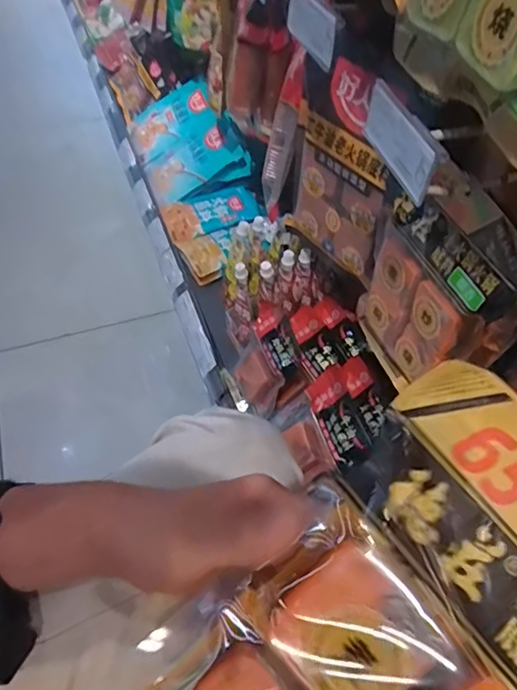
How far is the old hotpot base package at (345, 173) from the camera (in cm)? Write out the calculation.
Opposite edges: (353, 63), (335, 262)
Physical span ≈ 23.4 cm
Span in the image = √((353 - 335)² + (262 - 63)²) = 200 px
Focal length ≈ 530 px
Distance = focal length · physical span / span in the image = 530 · 23.4 / 200 = 62.0 cm
